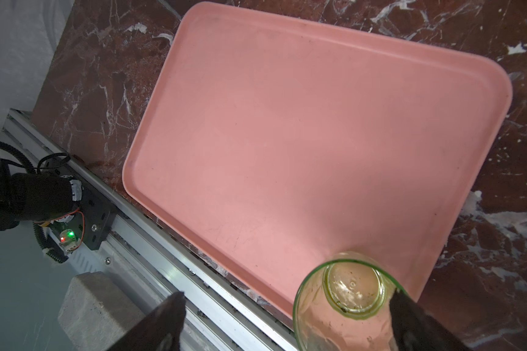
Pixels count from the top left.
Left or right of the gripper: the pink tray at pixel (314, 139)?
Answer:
Right.
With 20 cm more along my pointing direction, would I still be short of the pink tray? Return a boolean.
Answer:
False
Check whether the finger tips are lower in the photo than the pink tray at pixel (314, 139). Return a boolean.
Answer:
True.
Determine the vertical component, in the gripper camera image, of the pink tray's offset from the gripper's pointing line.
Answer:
Around 3 cm up, I think.
